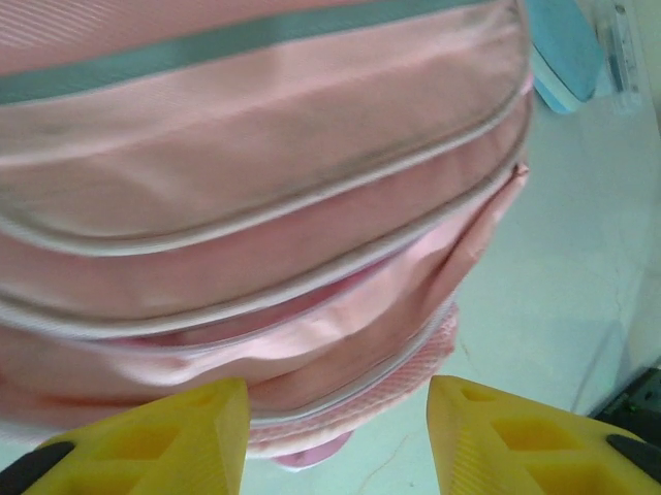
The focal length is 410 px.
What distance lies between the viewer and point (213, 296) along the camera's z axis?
5.36 inches

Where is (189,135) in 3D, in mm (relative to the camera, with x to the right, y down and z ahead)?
(-46, -36, 132)

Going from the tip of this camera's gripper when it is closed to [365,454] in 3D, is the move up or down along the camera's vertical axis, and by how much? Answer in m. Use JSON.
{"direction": "down", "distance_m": 0.096}

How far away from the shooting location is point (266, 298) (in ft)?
0.461

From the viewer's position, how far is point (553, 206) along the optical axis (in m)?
0.378

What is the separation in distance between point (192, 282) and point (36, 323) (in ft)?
0.153

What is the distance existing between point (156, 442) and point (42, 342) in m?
0.083

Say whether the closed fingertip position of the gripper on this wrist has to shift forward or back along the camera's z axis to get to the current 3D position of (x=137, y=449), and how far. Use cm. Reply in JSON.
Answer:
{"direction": "back", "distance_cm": 2.2}

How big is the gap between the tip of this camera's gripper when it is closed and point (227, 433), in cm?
2.7

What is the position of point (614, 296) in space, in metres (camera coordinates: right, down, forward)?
(0.299, 0.055, 0.426)

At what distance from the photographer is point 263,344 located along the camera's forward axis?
15.1 cm

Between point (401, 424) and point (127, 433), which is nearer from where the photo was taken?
point (127, 433)

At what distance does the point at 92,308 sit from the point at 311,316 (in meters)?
0.073

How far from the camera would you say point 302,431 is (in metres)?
0.168

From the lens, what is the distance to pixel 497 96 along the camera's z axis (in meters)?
0.175

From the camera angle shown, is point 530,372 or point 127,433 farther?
point 530,372

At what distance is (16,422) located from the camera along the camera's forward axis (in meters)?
0.129

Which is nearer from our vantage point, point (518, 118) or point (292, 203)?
point (292, 203)

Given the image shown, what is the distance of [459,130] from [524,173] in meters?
0.064

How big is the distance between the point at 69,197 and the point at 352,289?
10.1 centimetres

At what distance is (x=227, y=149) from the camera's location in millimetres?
135

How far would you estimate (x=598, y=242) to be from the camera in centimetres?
41.7

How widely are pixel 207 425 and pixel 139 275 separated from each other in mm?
76

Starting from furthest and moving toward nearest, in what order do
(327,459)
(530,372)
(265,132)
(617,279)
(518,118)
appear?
1. (617,279)
2. (530,372)
3. (327,459)
4. (518,118)
5. (265,132)

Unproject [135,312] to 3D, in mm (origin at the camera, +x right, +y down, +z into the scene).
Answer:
(-63, 22, 131)

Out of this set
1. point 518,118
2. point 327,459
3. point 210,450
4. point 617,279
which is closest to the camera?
point 210,450

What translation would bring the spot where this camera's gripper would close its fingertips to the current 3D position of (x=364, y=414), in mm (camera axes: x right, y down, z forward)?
(13, 40, 86)
